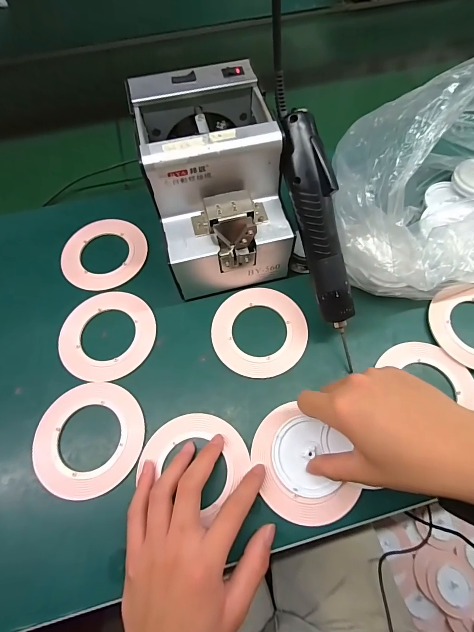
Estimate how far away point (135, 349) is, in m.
0.356
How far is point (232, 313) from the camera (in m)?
0.358
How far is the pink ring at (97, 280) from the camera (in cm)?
40.9
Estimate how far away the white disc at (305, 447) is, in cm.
29.9
